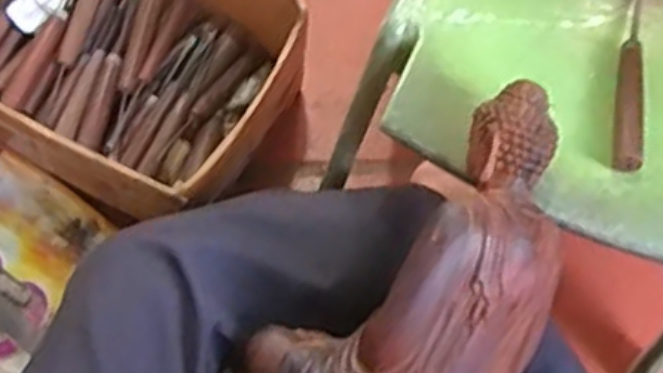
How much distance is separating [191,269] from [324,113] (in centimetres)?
37.5

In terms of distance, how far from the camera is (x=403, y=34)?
628 millimetres

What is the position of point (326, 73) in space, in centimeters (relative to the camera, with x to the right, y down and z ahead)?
(-0.6, -12.3, 91.9)

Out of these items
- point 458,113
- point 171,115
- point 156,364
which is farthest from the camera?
point 171,115

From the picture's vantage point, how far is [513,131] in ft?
1.784

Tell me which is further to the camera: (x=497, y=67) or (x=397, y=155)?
(x=397, y=155)

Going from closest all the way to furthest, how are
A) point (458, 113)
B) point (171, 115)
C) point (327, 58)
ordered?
point (458, 113), point (171, 115), point (327, 58)

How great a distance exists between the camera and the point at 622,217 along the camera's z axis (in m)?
0.588

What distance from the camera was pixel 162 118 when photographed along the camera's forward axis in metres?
0.800

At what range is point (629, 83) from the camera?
0.622 meters

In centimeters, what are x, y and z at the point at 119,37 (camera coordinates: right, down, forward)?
(-21.0, -14.7, 82.8)

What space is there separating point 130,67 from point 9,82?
113 millimetres

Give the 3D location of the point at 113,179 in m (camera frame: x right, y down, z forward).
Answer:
(-0.182, -0.007, 0.707)

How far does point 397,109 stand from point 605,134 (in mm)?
151

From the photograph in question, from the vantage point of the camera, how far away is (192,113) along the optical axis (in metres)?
0.816

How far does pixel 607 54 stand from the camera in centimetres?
65.5

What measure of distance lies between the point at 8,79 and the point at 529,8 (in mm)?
485

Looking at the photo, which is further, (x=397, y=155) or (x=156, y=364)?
(x=397, y=155)

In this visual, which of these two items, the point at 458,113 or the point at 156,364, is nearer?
the point at 156,364

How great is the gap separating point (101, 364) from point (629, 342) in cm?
50.8

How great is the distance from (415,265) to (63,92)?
0.440 m

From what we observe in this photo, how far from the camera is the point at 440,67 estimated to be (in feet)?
2.021

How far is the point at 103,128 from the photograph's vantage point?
79.4cm
